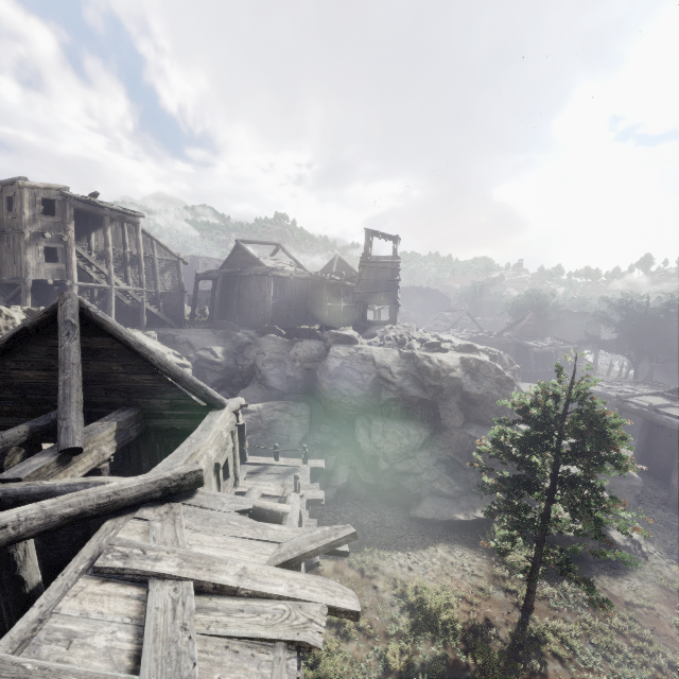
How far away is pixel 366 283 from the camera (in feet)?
95.4

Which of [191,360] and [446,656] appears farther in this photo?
[191,360]

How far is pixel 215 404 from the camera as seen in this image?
33.0 ft

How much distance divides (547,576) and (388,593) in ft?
19.8

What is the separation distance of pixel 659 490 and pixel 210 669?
999 inches

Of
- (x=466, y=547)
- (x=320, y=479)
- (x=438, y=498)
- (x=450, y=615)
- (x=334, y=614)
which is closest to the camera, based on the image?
(x=334, y=614)

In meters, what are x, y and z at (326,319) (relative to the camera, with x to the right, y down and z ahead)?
(-1.42, -2.10, 36.38)

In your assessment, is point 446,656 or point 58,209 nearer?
point 446,656

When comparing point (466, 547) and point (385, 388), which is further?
point (385, 388)

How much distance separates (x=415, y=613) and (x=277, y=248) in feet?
109

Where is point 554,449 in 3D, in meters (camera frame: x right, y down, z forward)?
(6.19, 3.17, 9.79)

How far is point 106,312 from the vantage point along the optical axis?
1008 inches

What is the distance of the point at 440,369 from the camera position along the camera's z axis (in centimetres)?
1770

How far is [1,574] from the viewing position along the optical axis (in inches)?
230

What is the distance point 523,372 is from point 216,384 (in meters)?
30.8

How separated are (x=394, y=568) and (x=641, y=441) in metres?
20.0

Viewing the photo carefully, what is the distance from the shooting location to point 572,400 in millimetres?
9555

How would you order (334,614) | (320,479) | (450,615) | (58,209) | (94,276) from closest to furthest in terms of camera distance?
(334,614), (450,615), (320,479), (58,209), (94,276)

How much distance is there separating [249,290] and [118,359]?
23215mm

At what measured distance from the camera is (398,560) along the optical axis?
12344mm

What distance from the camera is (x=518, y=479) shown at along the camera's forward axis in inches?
391

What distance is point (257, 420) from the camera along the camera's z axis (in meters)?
18.0

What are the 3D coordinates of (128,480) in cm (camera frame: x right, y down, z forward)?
(-333, 222, 537)
